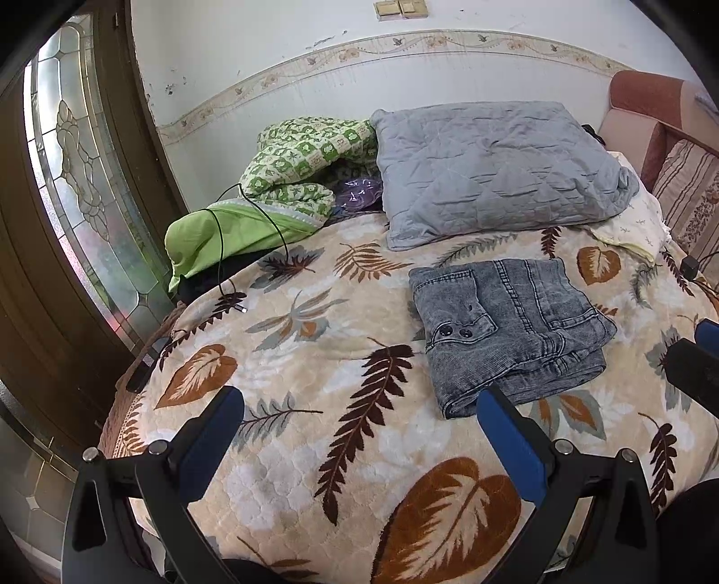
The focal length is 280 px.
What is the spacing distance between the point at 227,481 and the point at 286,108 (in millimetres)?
1075

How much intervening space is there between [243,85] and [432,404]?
1162 millimetres

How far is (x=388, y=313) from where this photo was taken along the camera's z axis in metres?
0.412

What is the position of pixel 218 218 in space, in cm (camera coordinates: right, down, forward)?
(-31.2, -20.2, 53.6)

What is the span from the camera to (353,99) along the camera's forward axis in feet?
2.456

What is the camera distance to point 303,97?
0.754 metres

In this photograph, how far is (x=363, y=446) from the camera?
0.254m

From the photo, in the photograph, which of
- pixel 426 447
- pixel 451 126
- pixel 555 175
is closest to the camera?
pixel 426 447

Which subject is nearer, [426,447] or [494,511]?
[494,511]

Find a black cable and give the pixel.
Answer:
(222, 244)

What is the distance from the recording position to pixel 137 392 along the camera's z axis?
1.235 ft

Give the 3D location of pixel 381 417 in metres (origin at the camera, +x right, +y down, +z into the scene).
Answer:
(0.025, 0.116, 0.278)

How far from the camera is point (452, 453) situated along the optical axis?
22.7cm

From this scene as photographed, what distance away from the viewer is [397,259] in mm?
529

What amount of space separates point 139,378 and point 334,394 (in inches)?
16.35

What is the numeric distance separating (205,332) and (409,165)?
546 mm

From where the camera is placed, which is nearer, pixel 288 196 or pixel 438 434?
pixel 438 434

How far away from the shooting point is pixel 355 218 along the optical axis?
0.671 metres
